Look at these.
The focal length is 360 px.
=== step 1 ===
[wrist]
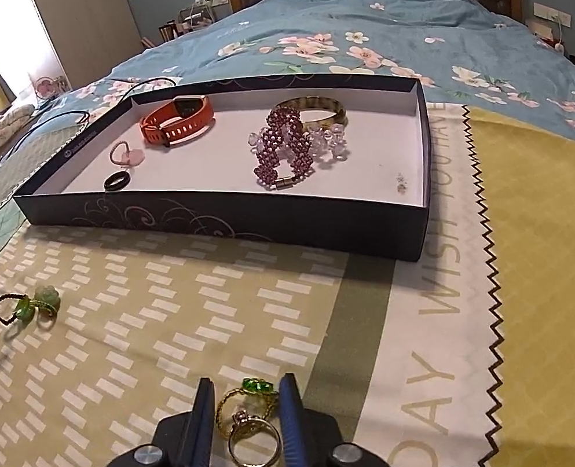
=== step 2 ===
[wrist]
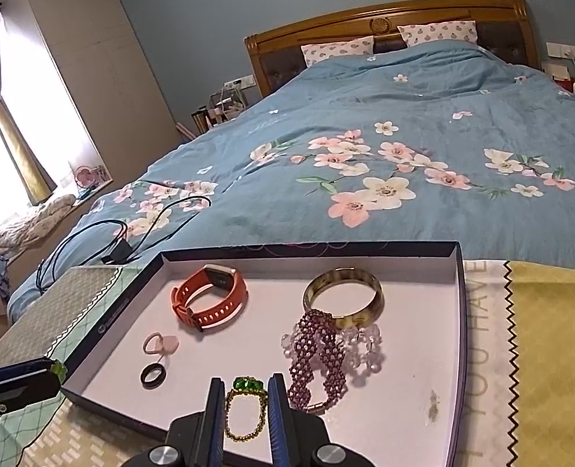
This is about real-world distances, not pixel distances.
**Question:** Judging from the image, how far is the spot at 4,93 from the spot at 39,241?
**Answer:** 119.4cm.

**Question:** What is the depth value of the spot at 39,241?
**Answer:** 180.9cm.

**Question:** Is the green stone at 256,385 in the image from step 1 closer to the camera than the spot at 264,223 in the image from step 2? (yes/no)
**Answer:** Yes.

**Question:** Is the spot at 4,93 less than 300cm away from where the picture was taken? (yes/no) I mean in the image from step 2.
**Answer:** Yes.

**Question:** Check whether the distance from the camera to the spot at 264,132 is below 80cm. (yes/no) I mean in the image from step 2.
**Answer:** No.

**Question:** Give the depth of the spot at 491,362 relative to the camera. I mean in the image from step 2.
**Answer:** 18.6cm.

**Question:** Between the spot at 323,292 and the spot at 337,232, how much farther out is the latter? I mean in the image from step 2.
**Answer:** 20.1cm.

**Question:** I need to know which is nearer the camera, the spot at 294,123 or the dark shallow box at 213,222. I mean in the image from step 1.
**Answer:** The dark shallow box at 213,222.

